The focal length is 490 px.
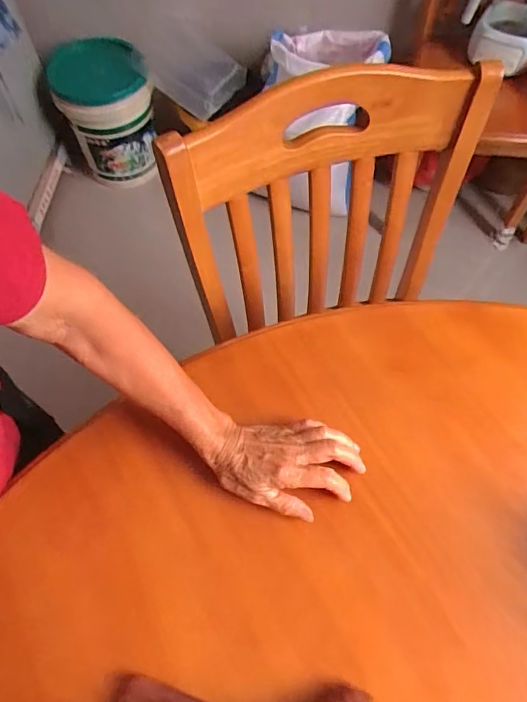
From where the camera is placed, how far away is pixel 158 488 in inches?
19.26

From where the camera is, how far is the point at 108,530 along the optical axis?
18.62 inches

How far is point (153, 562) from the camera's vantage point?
46.3 cm

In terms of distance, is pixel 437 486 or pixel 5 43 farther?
pixel 5 43

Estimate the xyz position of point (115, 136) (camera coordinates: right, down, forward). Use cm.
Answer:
(-44.8, -64.7, 148.5)

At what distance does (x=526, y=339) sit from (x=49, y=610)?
1.864ft

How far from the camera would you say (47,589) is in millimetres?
454

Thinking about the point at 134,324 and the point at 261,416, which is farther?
the point at 261,416

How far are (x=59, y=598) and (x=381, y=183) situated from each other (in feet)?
5.098

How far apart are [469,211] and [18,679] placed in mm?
1613

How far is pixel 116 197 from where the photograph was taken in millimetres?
1720

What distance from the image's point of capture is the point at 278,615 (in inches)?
17.55

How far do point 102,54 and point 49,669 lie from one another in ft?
5.130

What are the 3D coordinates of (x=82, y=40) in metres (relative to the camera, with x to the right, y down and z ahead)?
(-0.538, -0.923, 1.464)

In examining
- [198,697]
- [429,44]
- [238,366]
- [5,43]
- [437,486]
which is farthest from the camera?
[429,44]

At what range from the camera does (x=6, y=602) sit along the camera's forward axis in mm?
453

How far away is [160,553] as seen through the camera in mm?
467

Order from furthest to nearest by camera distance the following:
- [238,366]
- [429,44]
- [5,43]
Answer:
[429,44] → [5,43] → [238,366]

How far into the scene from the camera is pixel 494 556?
470 mm

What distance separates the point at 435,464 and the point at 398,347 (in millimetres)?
136

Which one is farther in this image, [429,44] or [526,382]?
[429,44]

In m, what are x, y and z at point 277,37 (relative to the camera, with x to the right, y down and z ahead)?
(0.036, -0.824, 1.292)

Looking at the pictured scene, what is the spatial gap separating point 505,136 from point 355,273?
0.721 meters
